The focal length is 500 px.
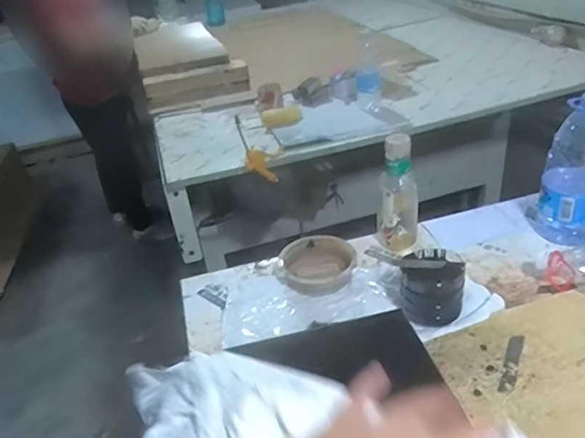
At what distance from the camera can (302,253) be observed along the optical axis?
2.870 feet

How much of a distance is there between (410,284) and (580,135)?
36.5cm

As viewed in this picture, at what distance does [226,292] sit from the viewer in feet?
2.75

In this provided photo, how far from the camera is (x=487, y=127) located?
192.8 centimetres

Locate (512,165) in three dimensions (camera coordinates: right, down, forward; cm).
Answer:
(89.6, -21.9, 204.7)

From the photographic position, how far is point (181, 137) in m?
1.43

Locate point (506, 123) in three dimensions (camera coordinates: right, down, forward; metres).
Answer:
(0.830, -0.372, 1.954)

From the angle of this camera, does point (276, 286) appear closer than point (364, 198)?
Yes

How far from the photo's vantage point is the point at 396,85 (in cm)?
153.2

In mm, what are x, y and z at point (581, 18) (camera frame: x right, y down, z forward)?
(927, -645, 1613)

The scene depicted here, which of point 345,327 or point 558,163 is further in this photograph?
point 558,163

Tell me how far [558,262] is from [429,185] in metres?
1.24

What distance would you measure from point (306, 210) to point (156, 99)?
24.28 inches

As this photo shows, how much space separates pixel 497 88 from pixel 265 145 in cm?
71.2

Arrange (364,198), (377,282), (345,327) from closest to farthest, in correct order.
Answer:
(345,327), (377,282), (364,198)

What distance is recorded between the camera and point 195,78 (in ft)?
5.30

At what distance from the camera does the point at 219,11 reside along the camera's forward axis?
256.3 cm

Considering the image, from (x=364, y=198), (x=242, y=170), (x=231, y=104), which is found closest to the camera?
(x=242, y=170)

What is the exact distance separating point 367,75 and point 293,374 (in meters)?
1.10

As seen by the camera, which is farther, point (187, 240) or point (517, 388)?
point (187, 240)

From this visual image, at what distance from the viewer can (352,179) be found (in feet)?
6.03

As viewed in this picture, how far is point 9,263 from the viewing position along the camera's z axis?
7.758 feet

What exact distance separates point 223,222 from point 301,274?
859 mm
